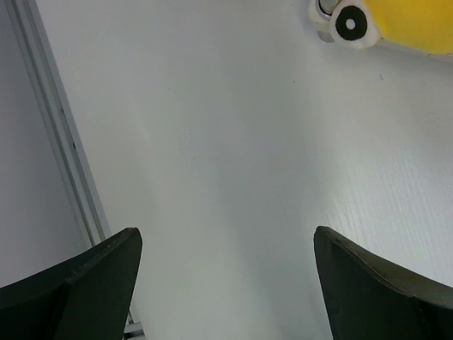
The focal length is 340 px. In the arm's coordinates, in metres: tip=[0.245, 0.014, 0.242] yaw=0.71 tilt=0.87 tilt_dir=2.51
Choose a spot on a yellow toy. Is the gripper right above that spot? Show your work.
Yellow toy: at (436, 20)
Where the gripper would land: (281, 203)
Gap right in the image ≈ 0.114 m
Gap up in the image ≈ 0.129 m
Image right, in the arm's axes = (cos(yaw), sin(yaw)) = (cos(0.71), sin(0.71)) = (0.758, 0.652)
Image up, in the arm's axes = (-sin(yaw), cos(yaw)) = (-0.652, 0.758)
Move = gap right × image right + gap up × image up = 0.114 × (0.758, 0.652) + 0.129 × (-0.652, 0.758) = (0.002, 0.172) m
Goal = tip + move = (0.245, 0.014) + (0.002, 0.172) = (0.247, 0.186) m
Distance to move = √(0.002² + 0.172²) = 0.172 m
Lined up (within 0.02 m)? 0.172 ≥ 0.02, so no
